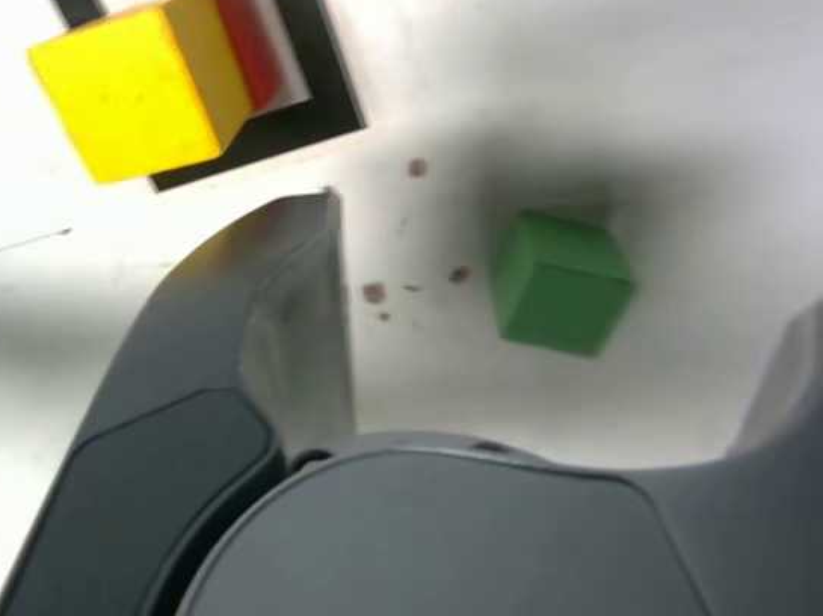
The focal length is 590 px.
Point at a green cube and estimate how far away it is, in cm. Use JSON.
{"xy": [557, 281], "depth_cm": 21.9}
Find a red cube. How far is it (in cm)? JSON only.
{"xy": [251, 40], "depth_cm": 20.1}
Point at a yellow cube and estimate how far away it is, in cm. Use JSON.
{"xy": [139, 85], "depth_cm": 15.0}
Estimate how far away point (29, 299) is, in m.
0.300
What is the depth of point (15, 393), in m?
0.339
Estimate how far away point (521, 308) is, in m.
0.227
